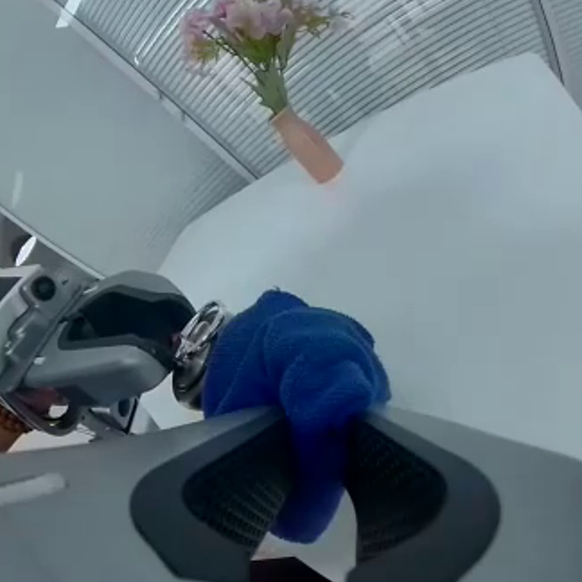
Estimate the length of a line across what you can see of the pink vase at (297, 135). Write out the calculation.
Real size ≈ 12.6 cm
Opposite edges: (277, 113), (335, 175)
Size in the image = sqrt((335 - 277)^2 + (175 - 113)^2) = 85 px
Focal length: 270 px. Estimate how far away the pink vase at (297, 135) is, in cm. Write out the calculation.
Distance = focal length * real size / size in the image = 270 * 12.6 / 85 = 40.0 cm
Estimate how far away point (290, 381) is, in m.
0.10
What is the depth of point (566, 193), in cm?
17.0
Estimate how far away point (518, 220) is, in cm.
19.2
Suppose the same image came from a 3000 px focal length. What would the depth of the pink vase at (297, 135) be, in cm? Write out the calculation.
Distance = focal length * real size / size in the image = 3000 * 12.6 / 85 = 444.7 cm
